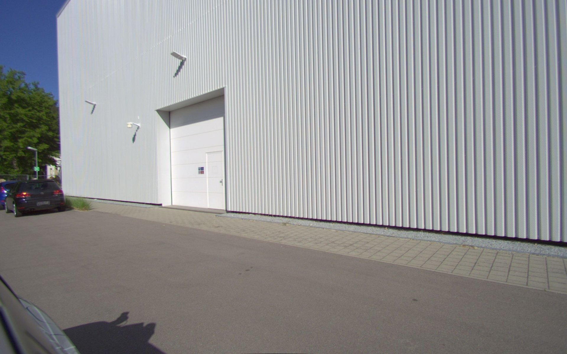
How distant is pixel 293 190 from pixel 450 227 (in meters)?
3.95

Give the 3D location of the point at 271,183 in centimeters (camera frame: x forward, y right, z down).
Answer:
(882, -22, 20)

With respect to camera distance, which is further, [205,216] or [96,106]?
[96,106]

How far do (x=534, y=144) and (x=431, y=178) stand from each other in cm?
168

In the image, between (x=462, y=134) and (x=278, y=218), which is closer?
(x=462, y=134)

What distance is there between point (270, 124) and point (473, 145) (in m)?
5.23

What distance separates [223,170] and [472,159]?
8.23 meters

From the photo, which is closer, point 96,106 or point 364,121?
point 364,121

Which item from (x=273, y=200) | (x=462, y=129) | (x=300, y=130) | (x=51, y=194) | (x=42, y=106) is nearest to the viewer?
(x=462, y=129)

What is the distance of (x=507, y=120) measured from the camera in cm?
523

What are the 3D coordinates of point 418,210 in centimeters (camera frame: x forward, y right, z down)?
(614, 291, 70)

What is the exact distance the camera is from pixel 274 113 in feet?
28.6

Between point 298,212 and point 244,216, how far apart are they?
2.05 meters

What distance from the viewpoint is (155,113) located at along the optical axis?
1355cm

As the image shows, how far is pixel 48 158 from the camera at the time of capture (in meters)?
36.7

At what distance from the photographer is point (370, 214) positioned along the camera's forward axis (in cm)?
684

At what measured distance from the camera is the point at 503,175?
5218 mm

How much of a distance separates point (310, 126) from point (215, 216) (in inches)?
172

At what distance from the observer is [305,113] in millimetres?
8050

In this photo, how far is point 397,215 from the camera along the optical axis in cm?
648

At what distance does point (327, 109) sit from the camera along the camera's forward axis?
755cm

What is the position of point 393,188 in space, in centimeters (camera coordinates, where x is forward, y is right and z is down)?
(648, 251, 28)

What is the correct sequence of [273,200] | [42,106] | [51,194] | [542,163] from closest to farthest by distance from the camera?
[542,163] → [273,200] → [51,194] → [42,106]
